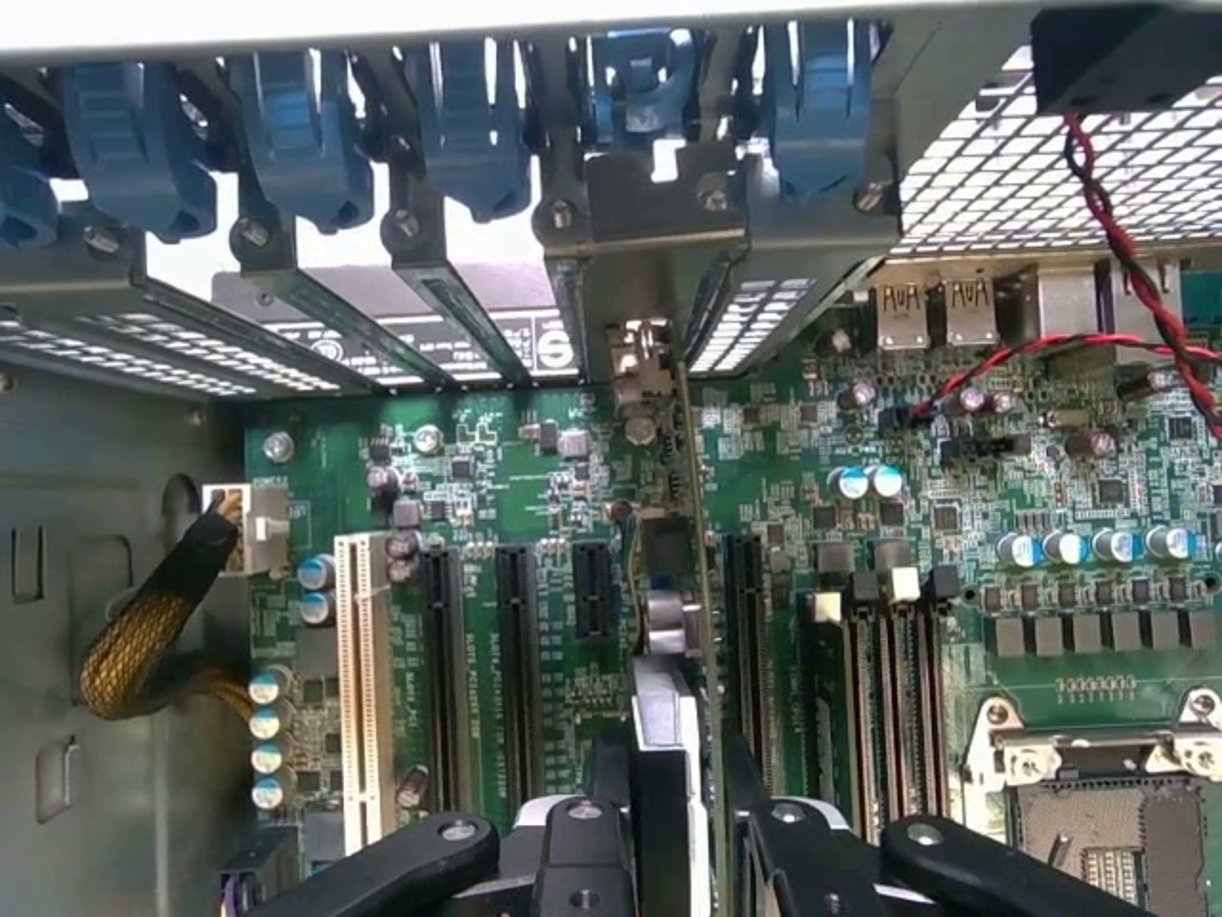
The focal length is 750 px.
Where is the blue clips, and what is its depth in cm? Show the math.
Pixel: (308, 134)
Endpoints: (248, 153), (356, 127)
Apparent span = √((356 - 248)² + (153 - 127)²) = 111 px
Physical span ≈ 1.3 cm
Depth = focal length · physical span / apparent span = 750 · 1.3 / 111 = 8.8 cm
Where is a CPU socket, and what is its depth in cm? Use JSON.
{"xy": [1089, 805], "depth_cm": 20.1}
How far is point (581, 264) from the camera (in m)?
0.103
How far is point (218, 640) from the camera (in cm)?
19.9
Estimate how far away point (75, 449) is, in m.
0.155
